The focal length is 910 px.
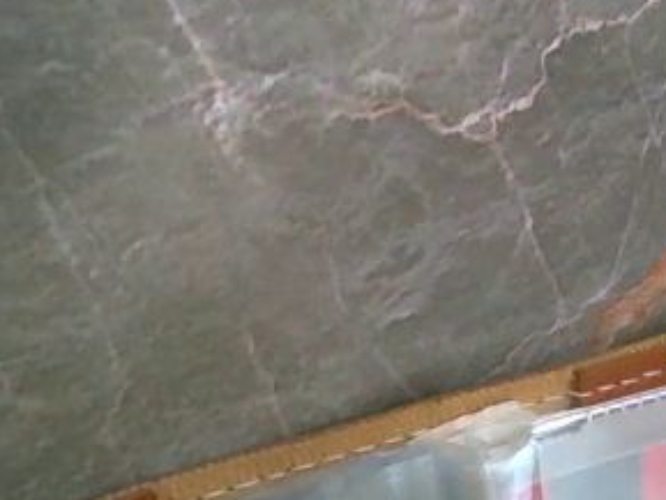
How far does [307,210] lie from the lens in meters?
0.09

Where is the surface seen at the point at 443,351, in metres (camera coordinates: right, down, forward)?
(0.012, 0.011, 0.093)

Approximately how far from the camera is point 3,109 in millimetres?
74

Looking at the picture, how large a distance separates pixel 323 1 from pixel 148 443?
0.04 m

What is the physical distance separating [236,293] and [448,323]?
0.02 m

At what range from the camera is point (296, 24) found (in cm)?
8.1

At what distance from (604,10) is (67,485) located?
0.07 meters

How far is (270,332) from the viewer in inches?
3.36

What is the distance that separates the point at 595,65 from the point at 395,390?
4.0cm

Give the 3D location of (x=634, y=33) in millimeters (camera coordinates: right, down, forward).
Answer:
(33, -23, 96)

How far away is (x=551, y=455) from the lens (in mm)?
91

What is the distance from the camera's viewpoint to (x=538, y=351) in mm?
98

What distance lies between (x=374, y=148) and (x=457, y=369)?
25mm

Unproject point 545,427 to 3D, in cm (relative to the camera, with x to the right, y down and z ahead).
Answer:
(2.2, 1.8, 9.0)

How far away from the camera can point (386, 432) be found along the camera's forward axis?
8.9cm

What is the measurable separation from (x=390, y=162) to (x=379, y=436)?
2.7cm

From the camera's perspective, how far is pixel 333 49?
0.08 metres

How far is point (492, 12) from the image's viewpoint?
0.09 meters
